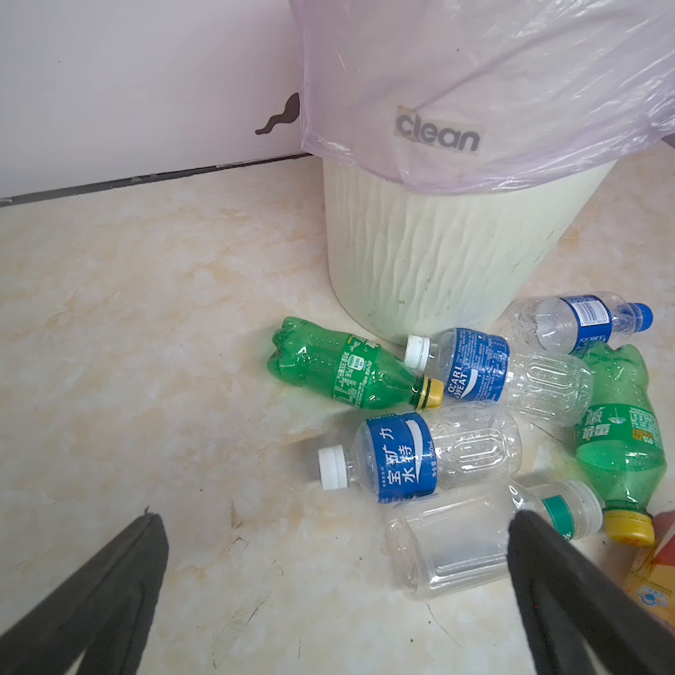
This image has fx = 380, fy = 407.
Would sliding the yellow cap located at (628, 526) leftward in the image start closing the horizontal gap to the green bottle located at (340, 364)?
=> yes
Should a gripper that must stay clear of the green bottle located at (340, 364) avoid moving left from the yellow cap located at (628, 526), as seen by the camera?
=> yes
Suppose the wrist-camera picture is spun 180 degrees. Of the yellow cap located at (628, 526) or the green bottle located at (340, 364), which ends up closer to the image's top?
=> the yellow cap
